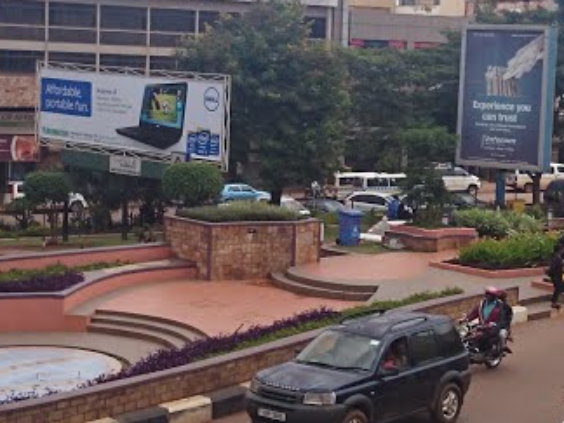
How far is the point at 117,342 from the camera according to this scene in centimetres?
2327

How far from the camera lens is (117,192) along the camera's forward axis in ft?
126

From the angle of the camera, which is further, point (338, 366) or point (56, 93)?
point (56, 93)

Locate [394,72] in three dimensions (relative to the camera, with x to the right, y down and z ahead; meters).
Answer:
(4.72, -5.85, 53.83)

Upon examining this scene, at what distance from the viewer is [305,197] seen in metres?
48.4

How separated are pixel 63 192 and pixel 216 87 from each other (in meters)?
5.28

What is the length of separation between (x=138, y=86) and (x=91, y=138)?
2.37 meters

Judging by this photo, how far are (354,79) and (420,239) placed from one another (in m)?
25.2

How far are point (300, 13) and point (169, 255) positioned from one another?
2170cm

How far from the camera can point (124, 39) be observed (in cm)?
5913

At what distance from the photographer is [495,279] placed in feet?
84.4

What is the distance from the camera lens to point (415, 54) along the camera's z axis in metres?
54.4

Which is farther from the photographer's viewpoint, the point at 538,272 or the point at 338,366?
the point at 538,272

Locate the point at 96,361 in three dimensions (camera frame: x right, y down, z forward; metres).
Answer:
(-3.08, 2.48, 21.67)

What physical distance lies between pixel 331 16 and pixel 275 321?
4417 cm

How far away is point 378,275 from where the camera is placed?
86.4 ft

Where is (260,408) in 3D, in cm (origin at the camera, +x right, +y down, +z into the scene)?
(-24, 219, 1448)

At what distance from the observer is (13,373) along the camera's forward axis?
20605mm

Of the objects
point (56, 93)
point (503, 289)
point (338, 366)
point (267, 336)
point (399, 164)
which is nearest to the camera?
point (338, 366)

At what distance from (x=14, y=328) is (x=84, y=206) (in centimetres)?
1646

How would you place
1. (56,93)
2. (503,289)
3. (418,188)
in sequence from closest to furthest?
(503,289), (418,188), (56,93)

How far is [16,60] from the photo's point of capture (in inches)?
2249

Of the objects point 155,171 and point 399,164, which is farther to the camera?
point 399,164
